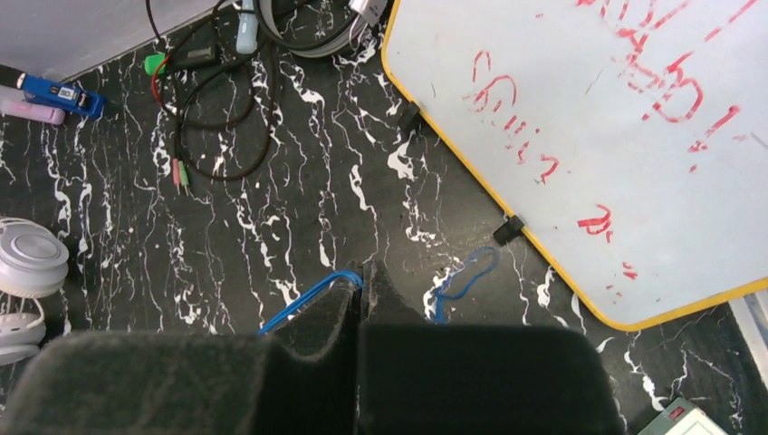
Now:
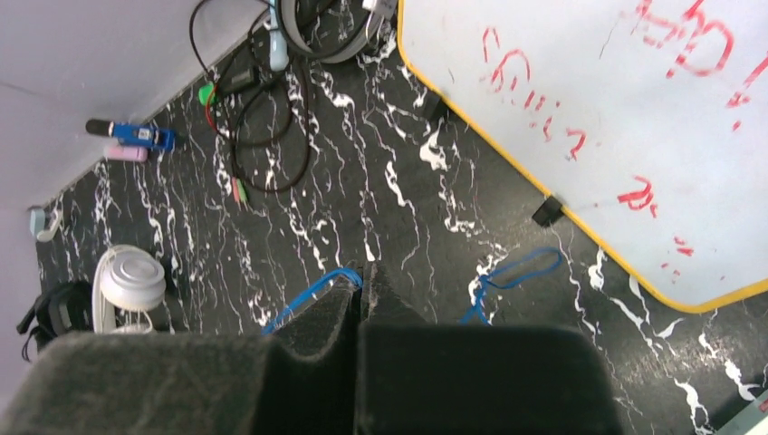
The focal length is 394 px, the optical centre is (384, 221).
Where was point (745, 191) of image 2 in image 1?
[691, 225]
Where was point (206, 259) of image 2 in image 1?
[127, 245]
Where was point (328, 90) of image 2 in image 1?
[297, 83]
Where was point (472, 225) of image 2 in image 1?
[432, 236]
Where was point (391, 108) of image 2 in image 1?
[363, 112]
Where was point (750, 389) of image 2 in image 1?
[660, 401]
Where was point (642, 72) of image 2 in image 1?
[621, 112]
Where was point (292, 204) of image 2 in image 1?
[242, 195]
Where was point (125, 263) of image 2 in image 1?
[18, 238]
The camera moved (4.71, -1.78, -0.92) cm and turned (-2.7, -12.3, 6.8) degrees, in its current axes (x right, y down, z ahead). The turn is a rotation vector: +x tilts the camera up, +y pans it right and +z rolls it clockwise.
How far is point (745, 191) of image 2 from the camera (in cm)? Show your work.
Match in image 1: (691, 225)
Lens distortion: small
Corrected for the turn = (691, 225) rotated by (2.7, 12.3, -6.8) degrees = (855, 154)
Shift in x = 855 − 745 = 110 px
Pixels from centre = 855 − 384 = 471 px
Depth = (focal length × move right − pixels from centre × move ahead) ÷ shift = (394 × 4.71 − 471 × (-0.92)) ÷ 110 = (1855.74 − (-433.32)) ÷ 110 = 2289.06 ÷ 110 = 20.8 cm
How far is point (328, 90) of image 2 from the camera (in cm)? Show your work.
Match in image 1: (297, 83)
Lens distortion: small
Corrected for the turn = (297, 83) rotated by (2.7, 12.3, -6.8) degrees = (366, 72)
Shift in x = 366 − 328 = 38 px
Pixels from centre = 366 − 384 = -18 px
Depth = (focal length × move right − pixels from centre × move ahead) ÷ shift = (394 × 4.71 − (-18) × (-0.92)) ÷ 38 = (1855.74 − 16.56) ÷ 38 = 1839.18 ÷ 38 = 48.4 cm
